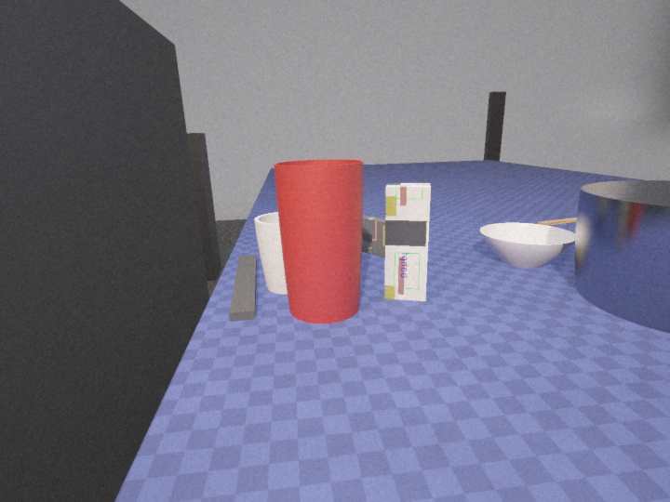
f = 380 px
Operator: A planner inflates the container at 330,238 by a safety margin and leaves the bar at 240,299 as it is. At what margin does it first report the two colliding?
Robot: 27mm.
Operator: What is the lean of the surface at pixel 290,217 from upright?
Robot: 1°.
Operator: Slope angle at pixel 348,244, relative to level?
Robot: 88°.
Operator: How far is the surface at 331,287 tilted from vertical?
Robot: 3°.
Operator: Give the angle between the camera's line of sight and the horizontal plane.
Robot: 17°.
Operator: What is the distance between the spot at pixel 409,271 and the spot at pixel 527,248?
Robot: 134mm.
